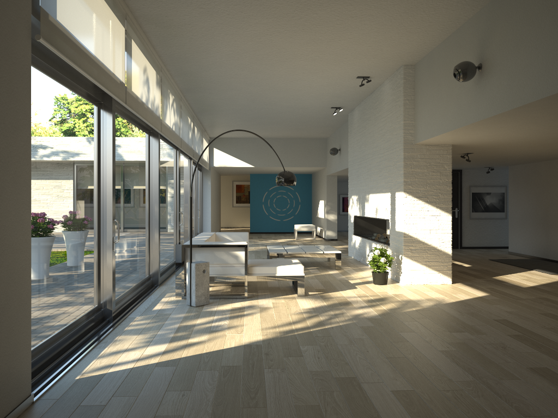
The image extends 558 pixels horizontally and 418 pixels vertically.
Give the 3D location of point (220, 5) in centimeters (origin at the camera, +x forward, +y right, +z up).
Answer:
(468, -57, 191)

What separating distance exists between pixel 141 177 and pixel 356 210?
4.83 meters

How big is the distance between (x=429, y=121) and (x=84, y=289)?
4.46 m

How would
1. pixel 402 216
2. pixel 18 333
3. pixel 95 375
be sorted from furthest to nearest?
pixel 402 216 → pixel 95 375 → pixel 18 333

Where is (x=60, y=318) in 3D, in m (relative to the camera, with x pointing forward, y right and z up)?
(3.72, -1.68, -0.89)

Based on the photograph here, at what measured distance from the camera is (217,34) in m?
5.47

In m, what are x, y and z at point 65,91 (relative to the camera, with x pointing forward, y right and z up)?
(3.82, -1.69, 0.88)

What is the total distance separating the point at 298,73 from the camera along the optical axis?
7125mm

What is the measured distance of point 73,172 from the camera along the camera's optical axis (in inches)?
158

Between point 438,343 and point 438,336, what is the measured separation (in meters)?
0.22

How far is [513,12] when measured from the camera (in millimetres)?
4188

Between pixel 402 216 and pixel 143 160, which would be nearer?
pixel 143 160

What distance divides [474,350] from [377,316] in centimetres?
122

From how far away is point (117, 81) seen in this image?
442 centimetres

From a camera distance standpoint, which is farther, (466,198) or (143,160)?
(466,198)

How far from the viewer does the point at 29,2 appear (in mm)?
2714

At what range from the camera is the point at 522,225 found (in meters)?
10.2

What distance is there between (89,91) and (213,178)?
1110 cm

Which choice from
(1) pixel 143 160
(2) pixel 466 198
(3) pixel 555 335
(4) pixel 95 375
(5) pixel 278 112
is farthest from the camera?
(2) pixel 466 198

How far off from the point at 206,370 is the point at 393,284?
404 centimetres

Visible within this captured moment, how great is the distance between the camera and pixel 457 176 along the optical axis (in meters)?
11.9

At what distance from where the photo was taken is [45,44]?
2.85 m

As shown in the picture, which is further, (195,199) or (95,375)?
(195,199)
